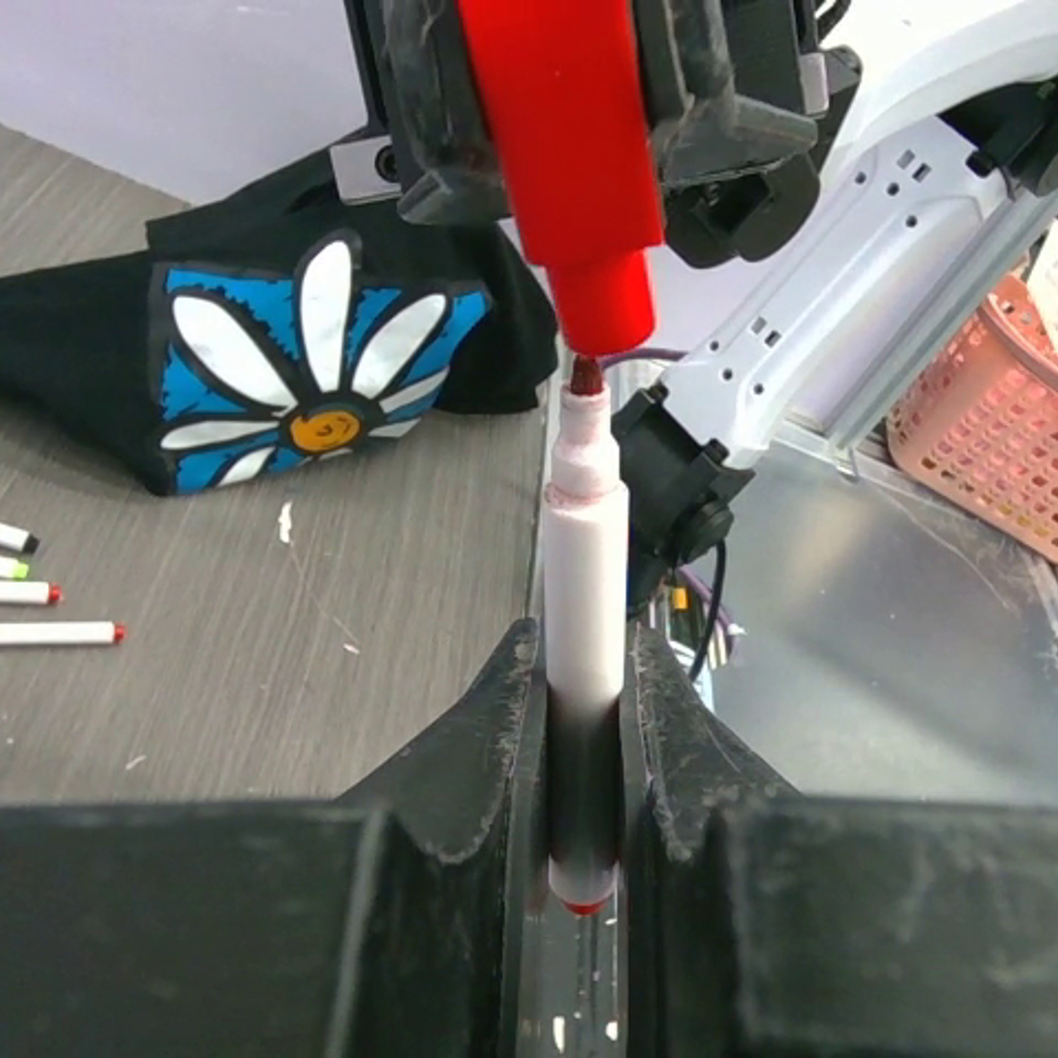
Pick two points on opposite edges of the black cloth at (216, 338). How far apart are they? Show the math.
Physical size ≈ 14.4 cm
Opposite edges: (186, 212), (249, 471)
Size in the image = √((249 - 186)² + (471 - 212)²) = 267 px
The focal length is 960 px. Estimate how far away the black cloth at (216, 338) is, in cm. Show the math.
Depth = focal length × physical size / size in the image = 960 × 14.4 / 267 = 51.8 cm
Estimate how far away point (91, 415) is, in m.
0.485
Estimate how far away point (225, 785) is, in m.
0.432
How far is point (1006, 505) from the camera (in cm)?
91.5
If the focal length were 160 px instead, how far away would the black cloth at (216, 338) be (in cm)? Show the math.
Depth = focal length × physical size / size in the image = 160 × 14.4 / 267 = 8.6 cm
